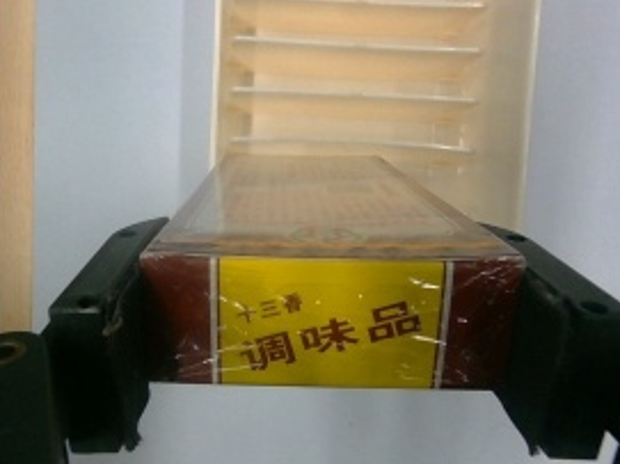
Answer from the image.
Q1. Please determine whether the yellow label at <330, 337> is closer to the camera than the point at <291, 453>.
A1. yes

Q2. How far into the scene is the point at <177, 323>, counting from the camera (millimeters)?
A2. Maybe 69 mm.

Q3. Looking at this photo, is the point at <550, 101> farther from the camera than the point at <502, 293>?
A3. yes

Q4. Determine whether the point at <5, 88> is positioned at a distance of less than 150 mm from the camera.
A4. no

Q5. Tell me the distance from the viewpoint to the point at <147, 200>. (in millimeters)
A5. Approximately 305 mm.

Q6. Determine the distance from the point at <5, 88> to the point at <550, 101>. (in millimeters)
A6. roughly 343 mm

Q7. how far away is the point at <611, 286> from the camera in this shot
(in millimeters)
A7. The point at <611, 286> sits about 335 mm away.

